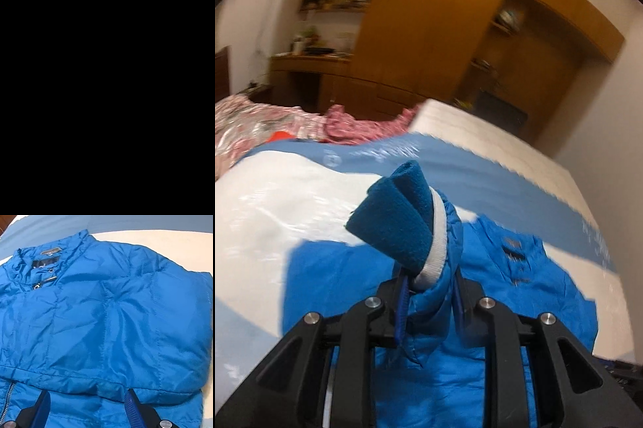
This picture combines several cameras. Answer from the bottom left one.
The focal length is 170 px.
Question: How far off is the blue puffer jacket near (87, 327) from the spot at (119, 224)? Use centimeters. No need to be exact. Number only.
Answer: 27

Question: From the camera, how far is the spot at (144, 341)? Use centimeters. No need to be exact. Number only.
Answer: 17

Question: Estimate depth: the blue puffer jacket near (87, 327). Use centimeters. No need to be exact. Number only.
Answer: 20

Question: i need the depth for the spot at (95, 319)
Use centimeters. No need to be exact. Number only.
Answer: 20

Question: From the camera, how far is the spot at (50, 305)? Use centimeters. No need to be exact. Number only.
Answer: 23

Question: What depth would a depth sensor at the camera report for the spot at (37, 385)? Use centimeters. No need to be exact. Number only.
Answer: 17

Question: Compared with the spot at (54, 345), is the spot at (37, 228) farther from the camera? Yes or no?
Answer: yes

